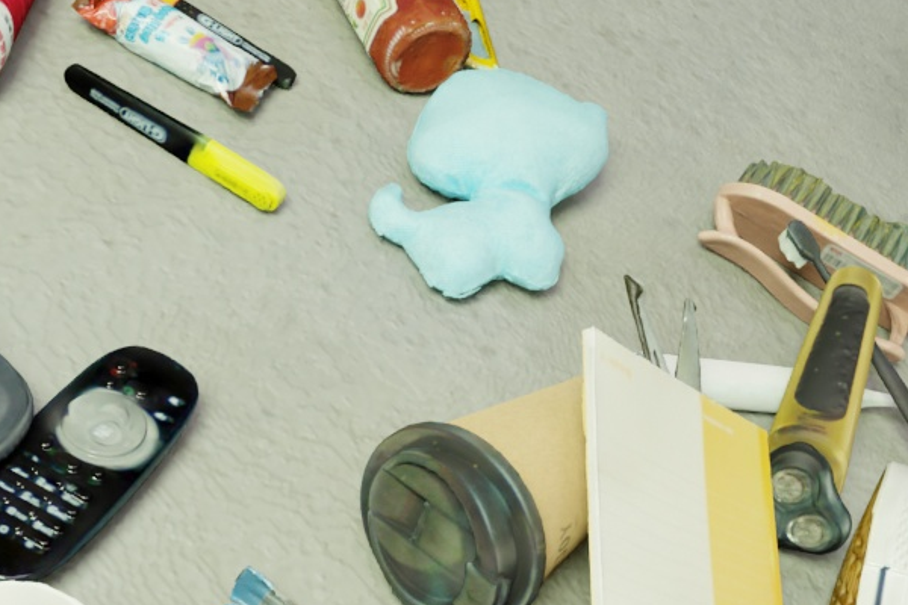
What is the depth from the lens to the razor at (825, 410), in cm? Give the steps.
Edge pixels: (845, 267), (805, 553)
True span parallel to the image plane: about 15.0 cm
Apparent span = sqrt((845 - 805)^2 + (553 - 267)^2) = 289 px
Focal length: about 1390 px
Distance = focal length * true span / apparent span = 1390 * 15.0 / 289 = 72.1 cm
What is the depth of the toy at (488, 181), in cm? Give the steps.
Edge pixels: (535, 78), (443, 296)
True span parallel to the image plane: about 12.9 cm
Apparent span = sqrt((535 - 443)^2 + (296 - 78)^2) = 237 px
Distance = focal length * true span / apparent span = 1390 * 12.9 / 237 = 75.7 cm
